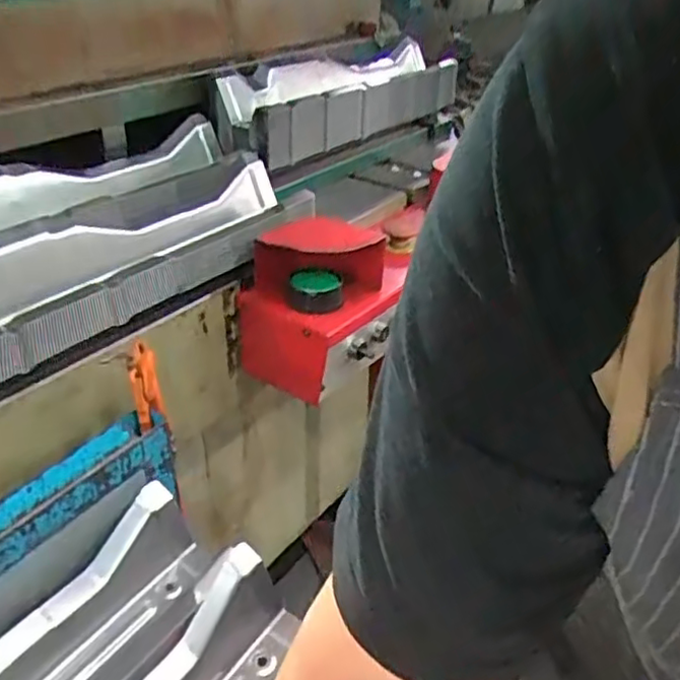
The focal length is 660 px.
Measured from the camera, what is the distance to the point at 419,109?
1408 millimetres

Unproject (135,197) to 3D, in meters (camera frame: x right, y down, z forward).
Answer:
(-0.270, -0.188, 0.872)

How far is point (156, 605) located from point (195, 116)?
2.370 feet

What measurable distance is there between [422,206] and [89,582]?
0.836 metres

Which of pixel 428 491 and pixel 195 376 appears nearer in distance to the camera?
pixel 428 491

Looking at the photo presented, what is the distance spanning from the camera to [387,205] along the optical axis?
3.804 feet

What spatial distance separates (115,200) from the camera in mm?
827

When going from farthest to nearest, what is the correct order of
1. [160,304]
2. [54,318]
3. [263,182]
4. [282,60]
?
[282,60] > [263,182] > [160,304] > [54,318]

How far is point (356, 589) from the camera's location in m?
0.269

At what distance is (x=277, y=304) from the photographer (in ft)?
2.799

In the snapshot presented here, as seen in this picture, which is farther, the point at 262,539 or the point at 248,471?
the point at 262,539

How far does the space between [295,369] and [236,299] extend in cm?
12.2

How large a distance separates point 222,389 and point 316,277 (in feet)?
0.724

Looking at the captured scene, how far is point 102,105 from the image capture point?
38.29 inches

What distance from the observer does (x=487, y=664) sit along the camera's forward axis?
254 millimetres

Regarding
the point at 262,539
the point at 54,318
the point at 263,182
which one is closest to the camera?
the point at 54,318

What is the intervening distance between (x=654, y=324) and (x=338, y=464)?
4.428 feet

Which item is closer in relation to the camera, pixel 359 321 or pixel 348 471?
pixel 359 321

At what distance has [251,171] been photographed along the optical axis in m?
0.963

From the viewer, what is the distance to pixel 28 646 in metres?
0.596

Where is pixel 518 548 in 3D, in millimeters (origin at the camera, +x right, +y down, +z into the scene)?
(62, 73, 231)

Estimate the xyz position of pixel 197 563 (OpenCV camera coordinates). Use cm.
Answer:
(-15.4, 24.2, 71.4)

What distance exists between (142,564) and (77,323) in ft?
0.839
